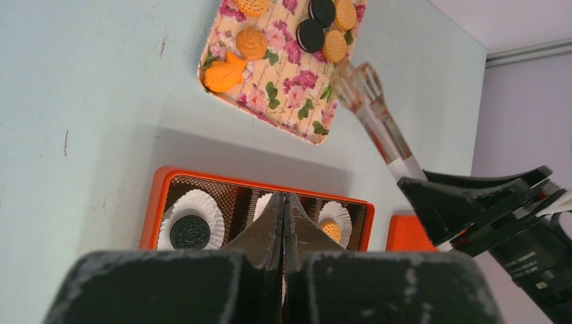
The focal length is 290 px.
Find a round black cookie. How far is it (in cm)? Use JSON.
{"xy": [189, 236], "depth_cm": 33.9}
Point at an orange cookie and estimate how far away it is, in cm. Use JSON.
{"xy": [334, 45], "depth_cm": 44.4}
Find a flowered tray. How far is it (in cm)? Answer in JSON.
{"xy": [284, 94], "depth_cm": 41.2}
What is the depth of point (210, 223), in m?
0.36
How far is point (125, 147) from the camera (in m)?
0.31
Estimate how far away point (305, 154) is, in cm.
44.5
